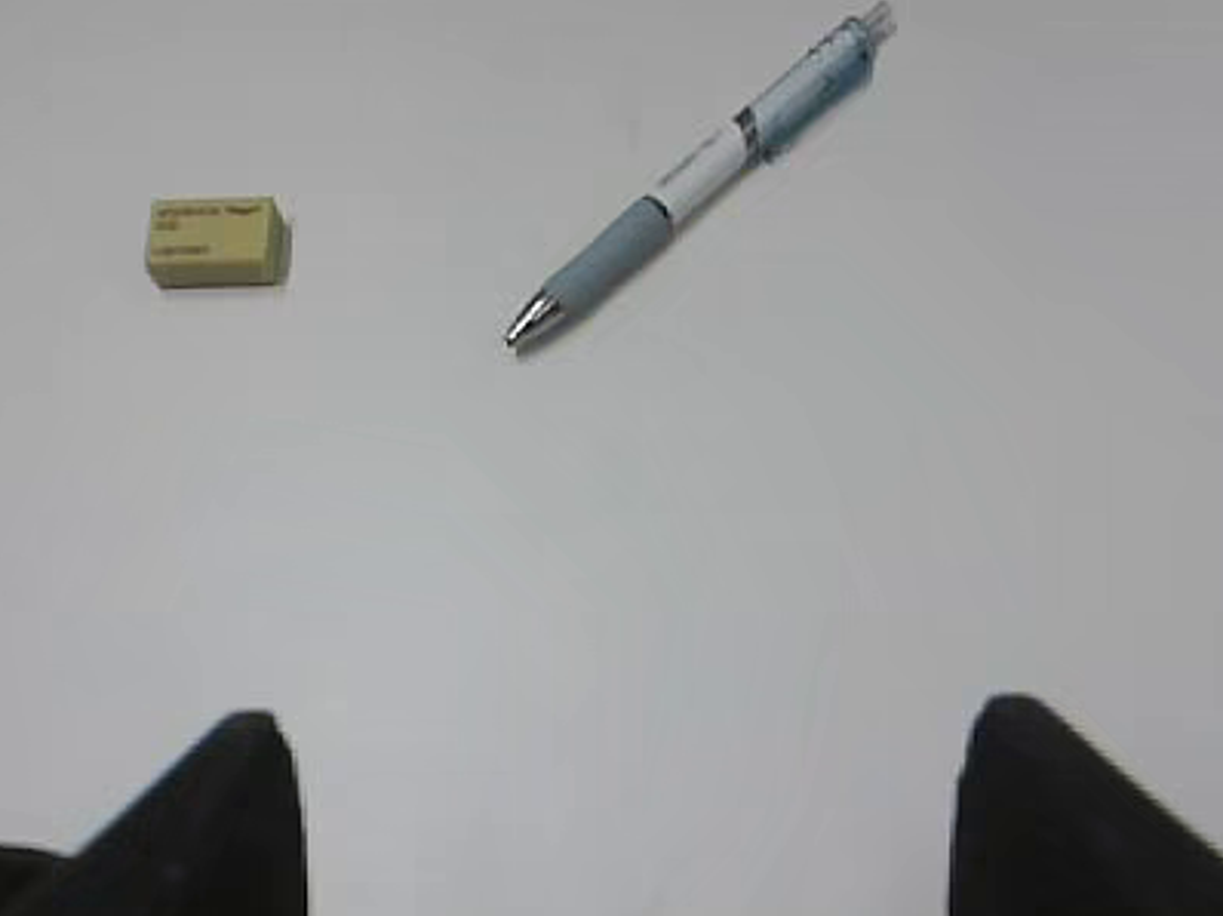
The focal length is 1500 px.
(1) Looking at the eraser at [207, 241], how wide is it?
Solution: About 2.2cm
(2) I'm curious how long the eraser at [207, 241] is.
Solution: About 3.4cm
